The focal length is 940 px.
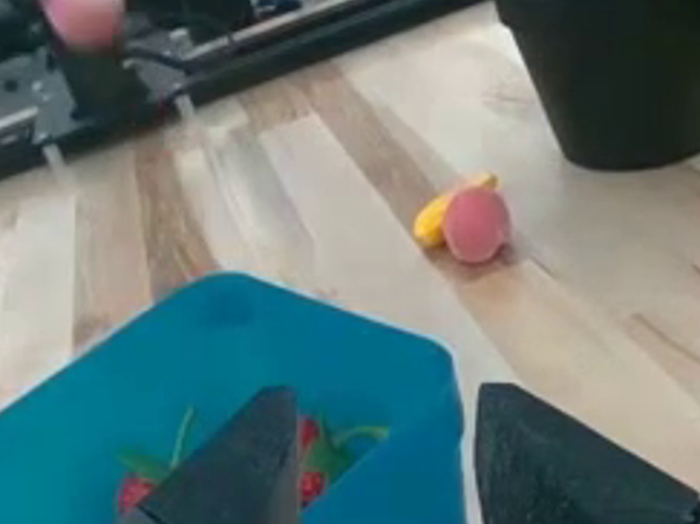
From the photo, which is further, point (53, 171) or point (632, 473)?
point (53, 171)

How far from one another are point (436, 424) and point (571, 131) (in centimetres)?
25.4

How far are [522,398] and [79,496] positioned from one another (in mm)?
247

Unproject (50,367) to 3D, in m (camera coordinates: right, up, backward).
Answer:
(-0.148, -0.052, -0.453)

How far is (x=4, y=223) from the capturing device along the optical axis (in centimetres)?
63.4

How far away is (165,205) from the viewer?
0.582 m

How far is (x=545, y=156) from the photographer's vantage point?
19.66 inches

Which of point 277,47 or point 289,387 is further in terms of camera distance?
point 277,47

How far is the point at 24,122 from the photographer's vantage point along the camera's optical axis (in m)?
0.755

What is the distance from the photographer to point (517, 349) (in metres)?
0.368

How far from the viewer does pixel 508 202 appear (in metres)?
0.468

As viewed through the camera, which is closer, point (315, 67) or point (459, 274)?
point (459, 274)

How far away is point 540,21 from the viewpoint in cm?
42.8

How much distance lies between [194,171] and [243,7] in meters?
0.560

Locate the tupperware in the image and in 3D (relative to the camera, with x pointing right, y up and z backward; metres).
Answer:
[24,490], at (-0.107, -0.075, -0.301)

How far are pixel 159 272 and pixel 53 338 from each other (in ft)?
0.221

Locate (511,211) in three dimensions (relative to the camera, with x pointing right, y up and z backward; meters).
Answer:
(0.077, 0.024, -0.458)

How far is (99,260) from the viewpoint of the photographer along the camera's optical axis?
0.542 metres
